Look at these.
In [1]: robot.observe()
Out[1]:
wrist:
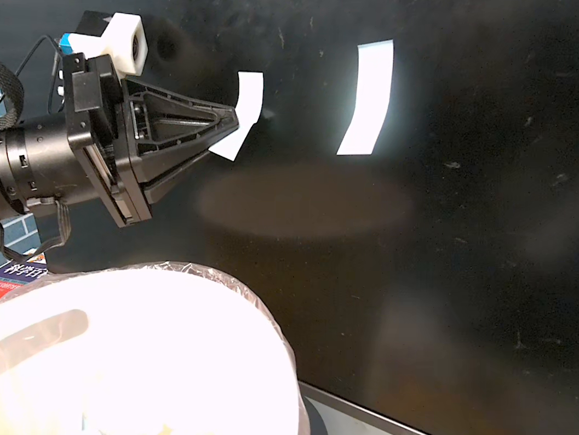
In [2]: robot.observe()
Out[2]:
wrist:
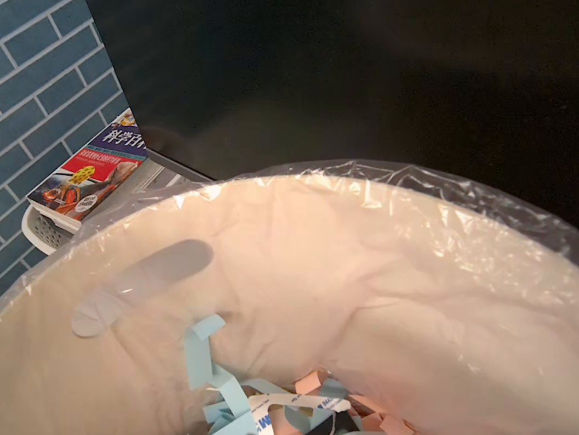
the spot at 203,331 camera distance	24.4 centimetres
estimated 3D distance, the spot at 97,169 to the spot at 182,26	37.7 centimetres
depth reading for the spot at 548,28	15.3 centimetres
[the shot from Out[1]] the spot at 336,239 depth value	29.6 centimetres
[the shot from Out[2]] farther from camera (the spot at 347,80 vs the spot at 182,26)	the spot at 182,26
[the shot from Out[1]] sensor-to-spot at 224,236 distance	33.2 centimetres
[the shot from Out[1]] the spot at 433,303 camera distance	28.6 centimetres
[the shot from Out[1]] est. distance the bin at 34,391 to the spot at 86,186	20.2 centimetres
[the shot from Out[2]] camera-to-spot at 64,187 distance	52.7 centimetres
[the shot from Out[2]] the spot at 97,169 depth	54.3 centimetres
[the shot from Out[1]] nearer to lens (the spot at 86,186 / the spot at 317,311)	the spot at 86,186
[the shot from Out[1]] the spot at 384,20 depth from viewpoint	23.8 centimetres
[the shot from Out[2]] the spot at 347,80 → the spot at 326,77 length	1.2 centimetres
